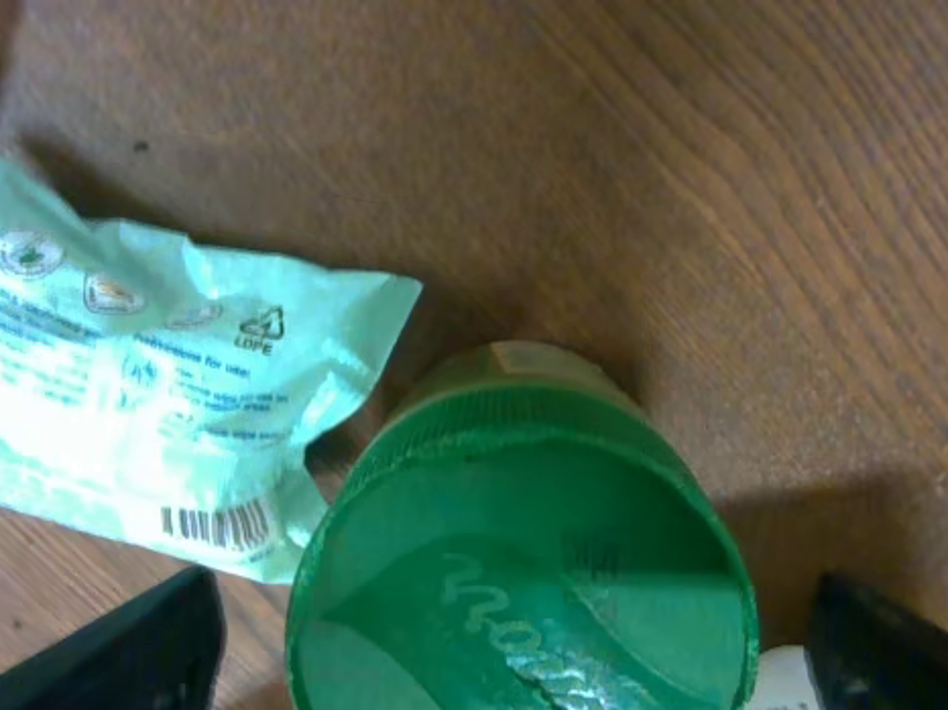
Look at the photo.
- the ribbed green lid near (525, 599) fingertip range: 7 mm.
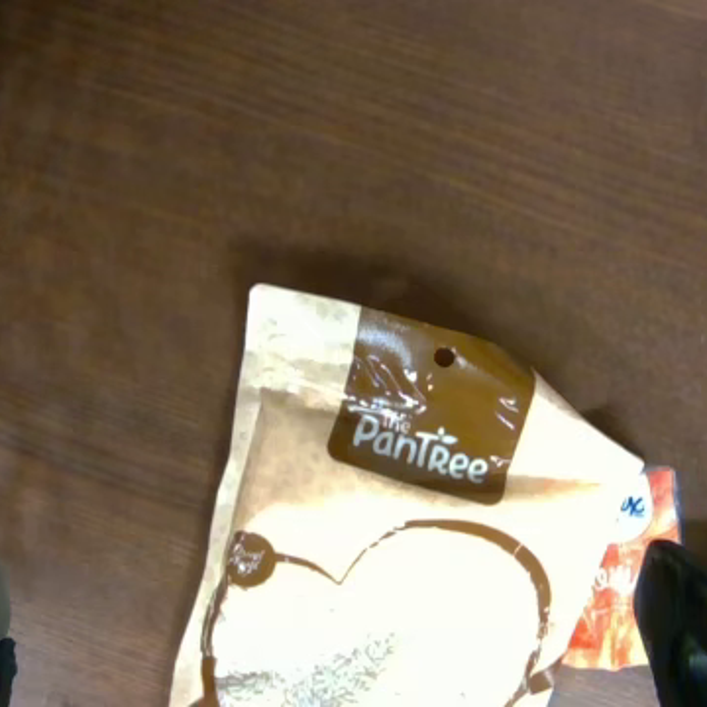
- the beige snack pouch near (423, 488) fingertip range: 156 mm.
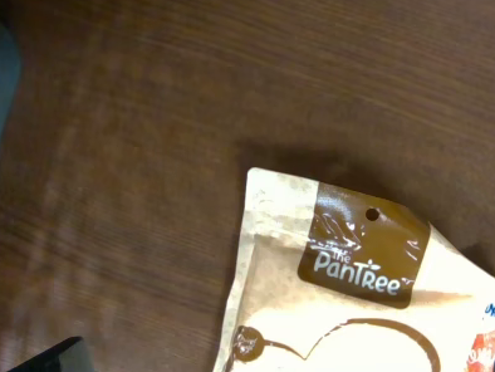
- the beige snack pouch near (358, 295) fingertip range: 156 mm.
